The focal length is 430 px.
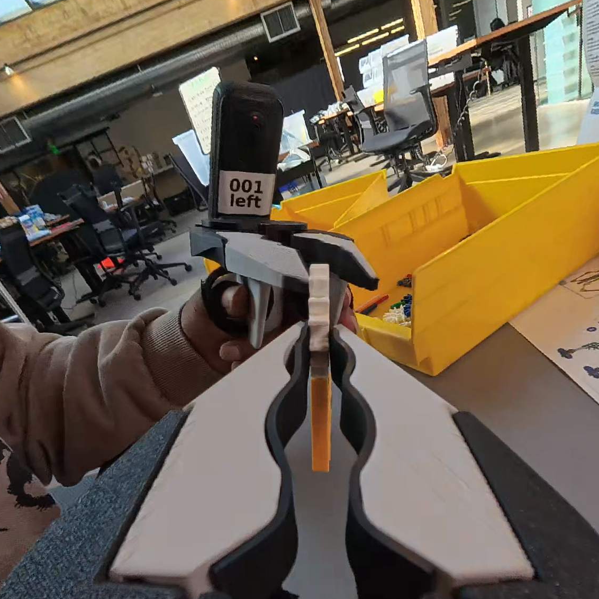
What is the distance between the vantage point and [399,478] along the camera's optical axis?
0.243 ft

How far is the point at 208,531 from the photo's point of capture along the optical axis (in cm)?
6.5

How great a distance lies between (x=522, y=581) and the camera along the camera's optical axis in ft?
0.180

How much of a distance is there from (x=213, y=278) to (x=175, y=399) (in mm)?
143

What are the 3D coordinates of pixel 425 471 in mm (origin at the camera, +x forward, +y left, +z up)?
(75, -24, -33)

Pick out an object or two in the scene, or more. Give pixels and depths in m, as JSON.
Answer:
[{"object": "white toothed connector", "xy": [319, 305], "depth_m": 0.135}, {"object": "orange rod", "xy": [319, 421], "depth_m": 0.144}, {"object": "yellow bin", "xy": [504, 245], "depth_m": 0.353}]

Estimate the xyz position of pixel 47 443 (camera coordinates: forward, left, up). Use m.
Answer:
(0.374, 0.221, -0.130)

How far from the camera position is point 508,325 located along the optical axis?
1.266 feet

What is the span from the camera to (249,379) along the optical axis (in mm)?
105

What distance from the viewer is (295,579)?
0.225m

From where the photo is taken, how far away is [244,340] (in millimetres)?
295

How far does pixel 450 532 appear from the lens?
0.206 feet
